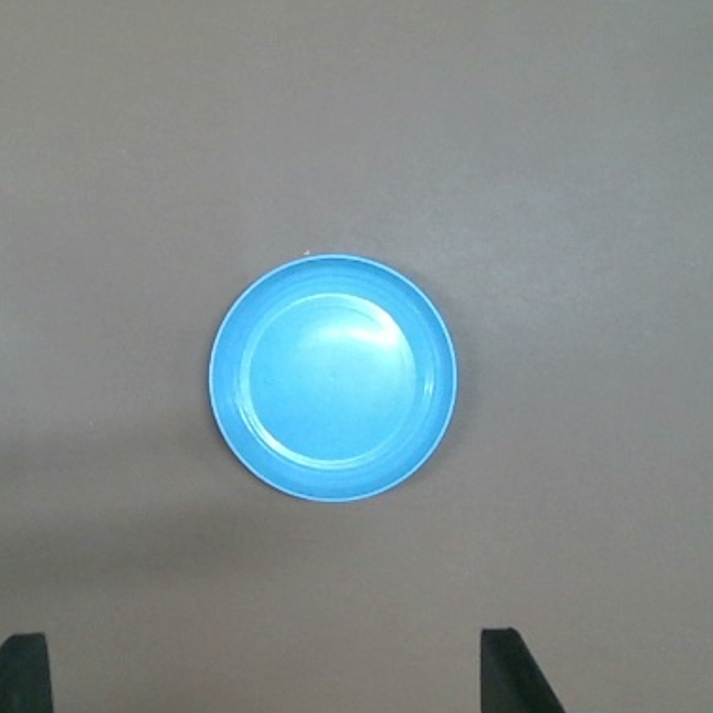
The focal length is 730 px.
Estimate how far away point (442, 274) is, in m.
0.594
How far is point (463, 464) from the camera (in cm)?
60.0
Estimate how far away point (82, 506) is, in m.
0.614
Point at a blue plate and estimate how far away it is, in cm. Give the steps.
Location: (332, 364)
Edge pixels: (210, 378), (455, 378)
Span in the image = 455 - 210 = 245 px
Actual span ≈ 19.5 cm
Depth = focal length * actual span / span in the image = 730 * 19.5 / 245 = 58.1 cm
